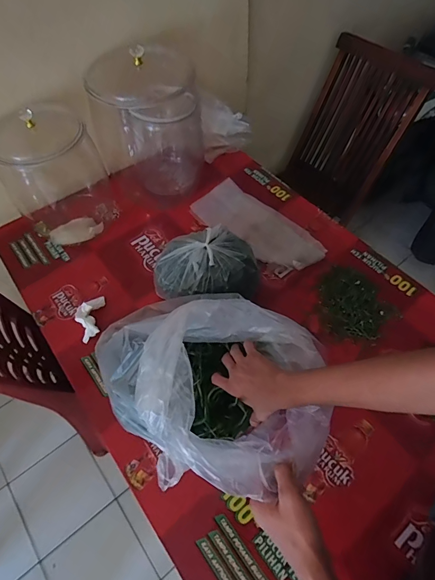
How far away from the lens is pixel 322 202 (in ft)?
6.422

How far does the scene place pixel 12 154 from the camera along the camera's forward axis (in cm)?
79.6

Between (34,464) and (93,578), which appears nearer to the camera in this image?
(93,578)

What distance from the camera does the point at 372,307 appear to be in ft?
2.765

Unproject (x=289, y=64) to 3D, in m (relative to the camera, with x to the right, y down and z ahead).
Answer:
(0.327, -1.028, 1.618)

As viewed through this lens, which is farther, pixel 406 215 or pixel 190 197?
pixel 406 215

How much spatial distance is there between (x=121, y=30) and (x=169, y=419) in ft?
3.549

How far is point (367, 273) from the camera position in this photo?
90.4 centimetres

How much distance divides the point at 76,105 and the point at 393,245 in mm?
1654

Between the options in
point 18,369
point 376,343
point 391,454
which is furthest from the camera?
point 18,369

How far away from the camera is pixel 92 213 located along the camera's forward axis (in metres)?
1.063

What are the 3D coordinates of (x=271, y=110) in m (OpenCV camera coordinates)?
(0.262, -0.873, 1.726)

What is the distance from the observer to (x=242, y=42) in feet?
3.959

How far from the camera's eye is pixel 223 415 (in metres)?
0.642

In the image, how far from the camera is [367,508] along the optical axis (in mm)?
638

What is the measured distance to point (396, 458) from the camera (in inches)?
26.87

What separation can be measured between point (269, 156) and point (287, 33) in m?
0.516

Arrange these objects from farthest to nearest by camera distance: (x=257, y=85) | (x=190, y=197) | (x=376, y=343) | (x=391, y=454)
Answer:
(x=257, y=85), (x=190, y=197), (x=376, y=343), (x=391, y=454)

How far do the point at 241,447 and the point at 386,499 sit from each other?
357 millimetres

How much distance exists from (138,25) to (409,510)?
1333 millimetres

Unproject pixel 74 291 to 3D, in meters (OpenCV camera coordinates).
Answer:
(-0.370, 0.003, 0.916)

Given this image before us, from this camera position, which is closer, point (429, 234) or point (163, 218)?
point (163, 218)

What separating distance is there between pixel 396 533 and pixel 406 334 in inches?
15.57
